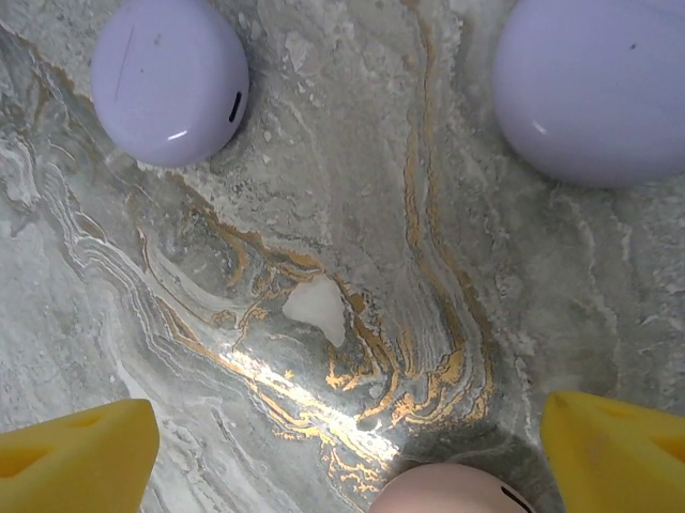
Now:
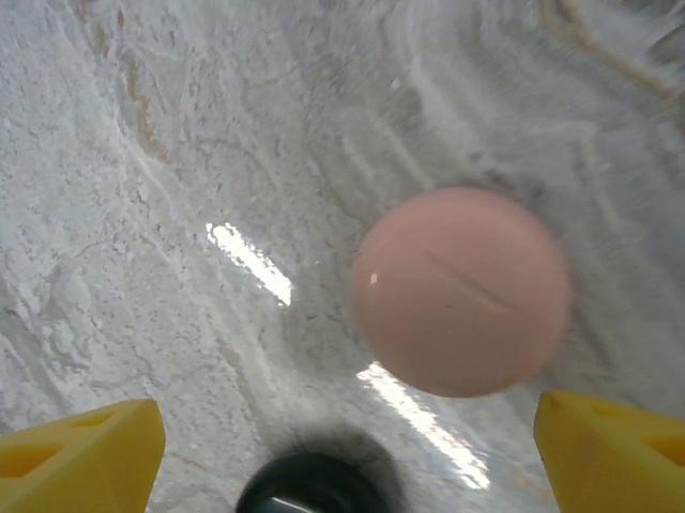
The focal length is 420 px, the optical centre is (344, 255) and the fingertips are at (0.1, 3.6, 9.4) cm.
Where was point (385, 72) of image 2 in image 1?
[105, 371]
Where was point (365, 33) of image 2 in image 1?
[89, 348]
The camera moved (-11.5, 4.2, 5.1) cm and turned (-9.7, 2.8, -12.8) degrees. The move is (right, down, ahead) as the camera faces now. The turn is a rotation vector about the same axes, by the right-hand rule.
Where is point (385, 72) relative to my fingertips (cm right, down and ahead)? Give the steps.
In image 1: (105, 371)
Lens distortion: small
With the camera's turn undone = (105, 371) rotated by (9.7, -2.8, 12.8) degrees = (70, 242)
Disparity in x = 70 − 385 = -315 px
Pixels from centre = 70 − 344 = -274 px
Depth = (focal length × move right − pixels from centre × move ahead) / disparity = (420 × (-11.5) − (-274) × 5.1) / (-315) = (-4830 − (-1397.4)) / (-315) = -3432.6 / (-315) = 10.9 cm
Right of the camera = (x − centre x) × depth / focal length = (385 − 344) × 10.9 / 420 = 1.1 cm
Down from the camera = (y − centre y) × depth / focal length = (72 − 255) × 10.9 / 420 = -4.7 cm
Offset = (right, down, depth) − fingertips = (1.1, -4.7, 10.9) − (0.1, 3.6, 9.4) = (1.0, -8.3, 1.5) cm
Is that point where the fingertips would close? no
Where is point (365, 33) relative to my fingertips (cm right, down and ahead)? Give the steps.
In image 1: (89, 348)
Lens distortion: small
With the camera's turn undone = (89, 348) rotated by (9.7, -2.8, 12.8) degrees = (57, 216)
Disparity in x = 57 − 365 = -308 px
Pixels from centre = 57 − 344 = -287 px
Depth = (focal length × move right − pixels from centre × move ahead) / disparity = (420 × (-11.5) − (-287) × 5.1) / (-308) = (-4830 − (-1463.7)) / (-308) = -3366.3 / (-308) = 10.9 cm
Right of the camera = (x − centre x) × depth / focal length = (365 − 344) × 10.9 / 420 = 0.5 cm
Down from the camera = (y − centre y) × depth / focal length = (33 − 255) × 10.9 / 420 = -5.8 cm
Offset = (right, down, depth) − fingertips = (0.5, -5.8, 10.9) − (0.1, 3.6, 9.4) = (0.4, -9.4, 1.5) cm
Is that point where the fingertips would close? no
